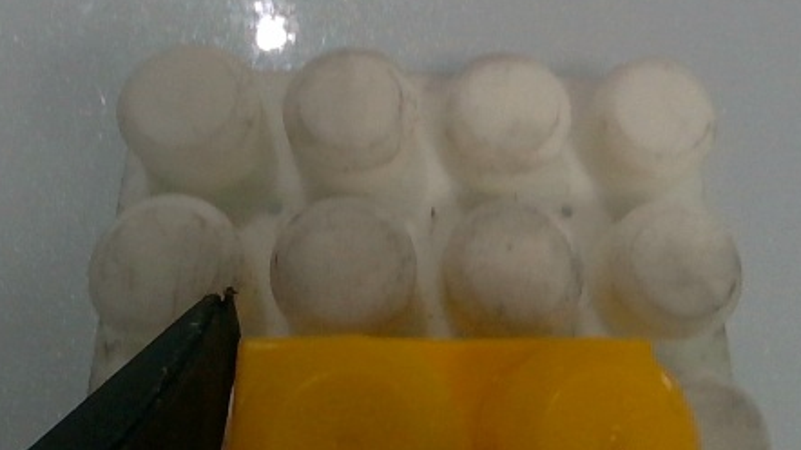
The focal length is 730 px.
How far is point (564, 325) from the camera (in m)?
0.118
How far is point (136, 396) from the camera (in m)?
0.077
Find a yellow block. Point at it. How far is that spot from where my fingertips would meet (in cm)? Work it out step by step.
Where the fingertips would meet: at (510, 283), depth ~ 10.2 cm
Yellow block: at (466, 447), depth ~ 8.9 cm
Ahead = object depth - fingertip depth = 8.9 - 10.2 = -1.3 cm
Right of the fingertips ~ -0.7 cm
Down from the fingertips ~ 1.8 cm
Straight-line distance = sqrt(ahead**2 + right**2 + down**2) = sqrt((-1.3)**2 + (-0.7)**2 + 1.8**2) = 2.3 cm
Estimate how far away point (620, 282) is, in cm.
12.5
